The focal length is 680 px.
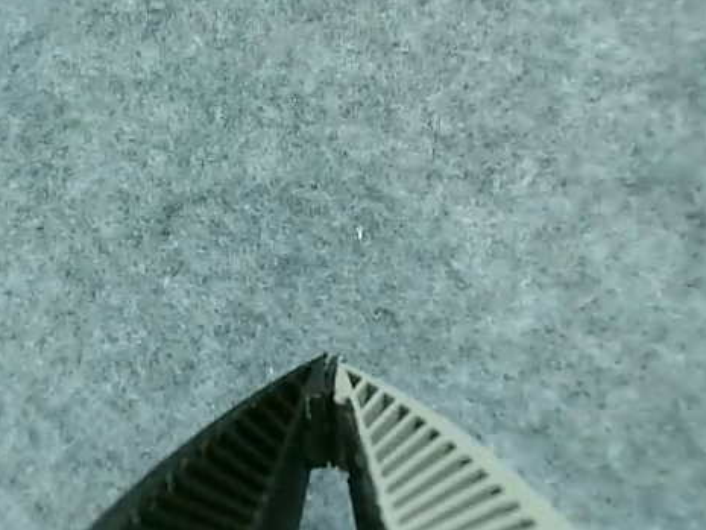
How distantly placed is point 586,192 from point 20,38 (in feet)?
0.493

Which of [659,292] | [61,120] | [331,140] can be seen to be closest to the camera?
[659,292]

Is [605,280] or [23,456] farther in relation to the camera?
[23,456]

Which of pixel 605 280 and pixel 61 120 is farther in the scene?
pixel 61 120

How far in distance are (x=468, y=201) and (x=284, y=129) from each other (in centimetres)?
4.6

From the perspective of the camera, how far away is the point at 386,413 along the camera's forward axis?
0.109 m

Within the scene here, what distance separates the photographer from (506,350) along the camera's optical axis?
0.136 meters

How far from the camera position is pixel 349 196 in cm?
15.2

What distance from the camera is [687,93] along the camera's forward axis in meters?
0.139

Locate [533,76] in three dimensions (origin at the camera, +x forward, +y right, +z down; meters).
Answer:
(0.148, 0.039, -0.040)

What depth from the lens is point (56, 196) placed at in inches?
6.77

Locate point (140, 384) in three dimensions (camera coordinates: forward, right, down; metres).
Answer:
(0.155, -0.048, 0.027)

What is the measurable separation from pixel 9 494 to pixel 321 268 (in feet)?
0.291

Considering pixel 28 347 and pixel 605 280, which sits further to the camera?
pixel 28 347

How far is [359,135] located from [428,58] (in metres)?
0.023

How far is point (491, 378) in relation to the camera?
13.6 centimetres

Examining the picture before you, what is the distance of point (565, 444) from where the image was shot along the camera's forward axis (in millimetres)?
130

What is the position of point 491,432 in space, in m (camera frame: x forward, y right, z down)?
(0.134, 0.027, 0.033)

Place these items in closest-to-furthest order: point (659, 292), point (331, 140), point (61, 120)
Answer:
point (659, 292) → point (331, 140) → point (61, 120)

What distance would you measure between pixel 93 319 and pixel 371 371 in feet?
0.224

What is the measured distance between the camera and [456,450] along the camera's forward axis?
0.327ft

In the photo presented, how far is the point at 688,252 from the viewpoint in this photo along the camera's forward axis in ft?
0.434
